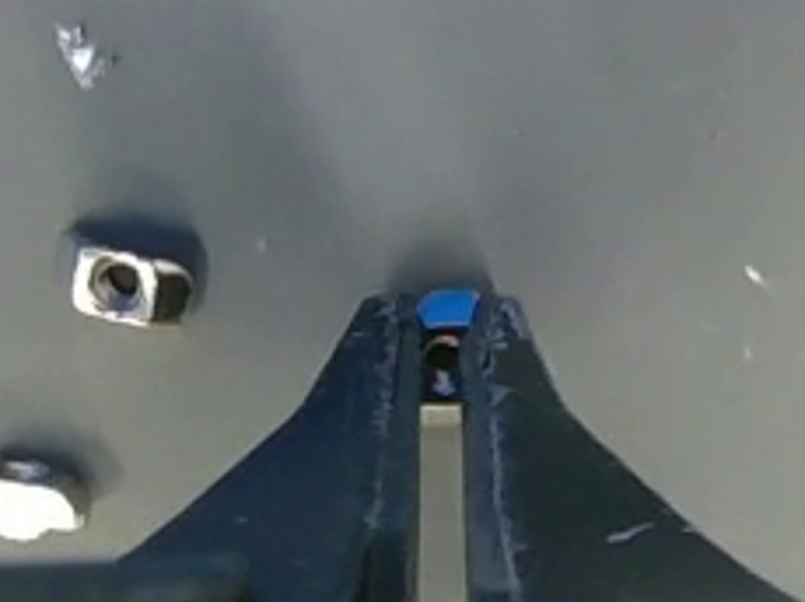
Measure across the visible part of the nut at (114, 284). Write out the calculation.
Actual span ≈ 1.3 cm
Endpoints: (73, 276), (190, 301)
Span in pixels = sqrt((190 - 73)^2 + (301 - 276)^2) = 120 px
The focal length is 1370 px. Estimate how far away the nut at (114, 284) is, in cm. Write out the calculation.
Depth = focal length * actual span / span in pixels = 1370 * 1.3 / 120 = 14.8 cm
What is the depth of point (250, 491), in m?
0.09
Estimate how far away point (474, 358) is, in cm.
12.2
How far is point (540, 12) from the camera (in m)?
0.15
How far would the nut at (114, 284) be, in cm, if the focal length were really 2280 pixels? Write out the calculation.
Depth = focal length * actual span / span in pixels = 2280 * 1.3 / 120 = 24.7 cm
